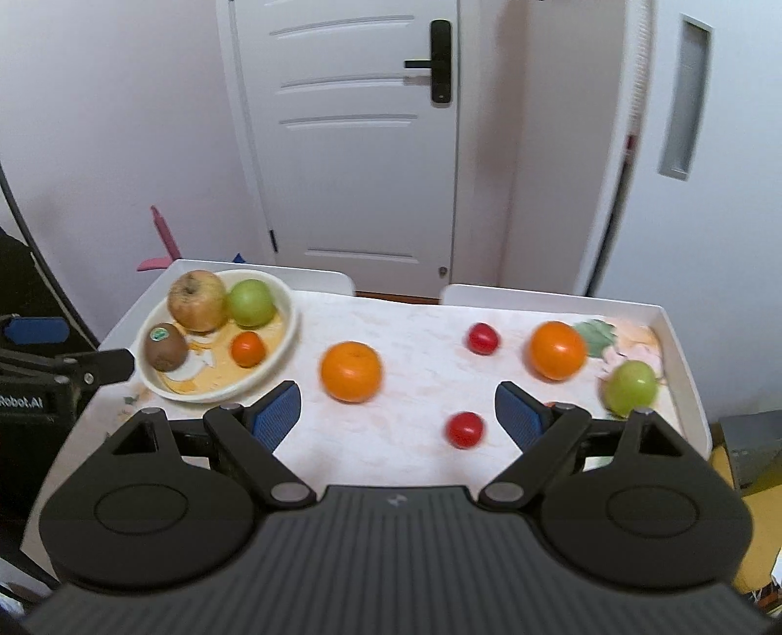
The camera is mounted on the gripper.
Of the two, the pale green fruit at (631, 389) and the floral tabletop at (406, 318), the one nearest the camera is the pale green fruit.
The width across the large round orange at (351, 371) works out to 5.7 centimetres.
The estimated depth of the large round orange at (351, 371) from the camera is 30.6 centimetres.
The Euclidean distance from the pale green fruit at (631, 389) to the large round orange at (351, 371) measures 25.2 centimetres.
